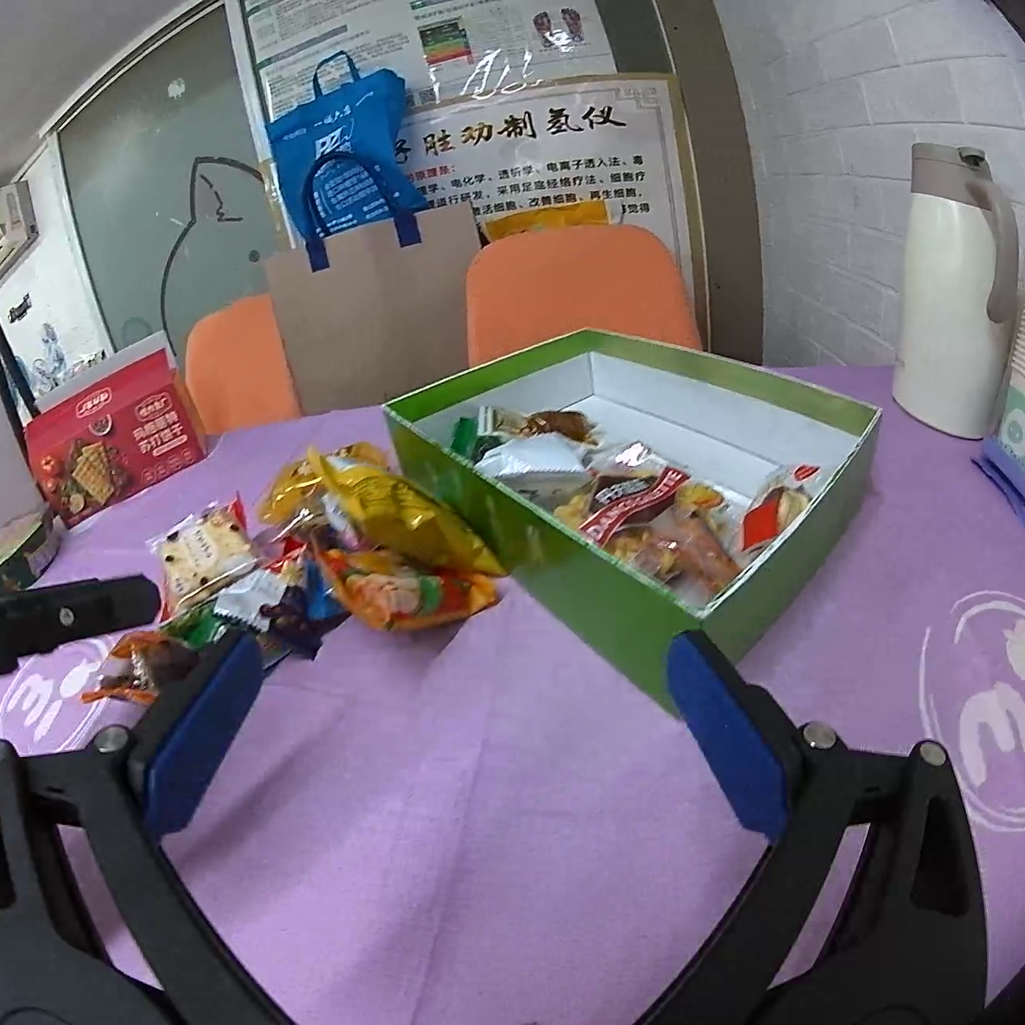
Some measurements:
### Width across the yellow packet at column 385, row 507, please. Answer in centimeters. Round it.
3 cm

### What is the maximum extent of the yellow packet at column 385, row 507 (centimeters)? Round it.
11 cm

### Check which of the red cracker box at column 121, row 428 and the yellow packet at column 385, row 507 is farther from the camera.
The red cracker box

### How much distance separates the camera from the green box at column 721, row 418 (centimeters)? Round it.
32 cm

